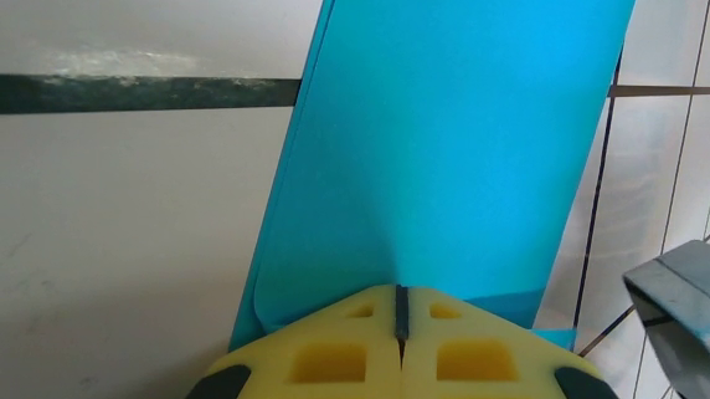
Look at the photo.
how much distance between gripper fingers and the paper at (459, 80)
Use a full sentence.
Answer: Measured from the fingertips, the paper at (459, 80) is 4.6cm away.
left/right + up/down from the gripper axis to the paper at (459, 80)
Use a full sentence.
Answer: The in-plane displacement from the gripper axis to the paper at (459, 80) amounts to 1.1cm right and 3.8cm up.
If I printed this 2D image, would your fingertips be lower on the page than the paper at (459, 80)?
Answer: Yes.
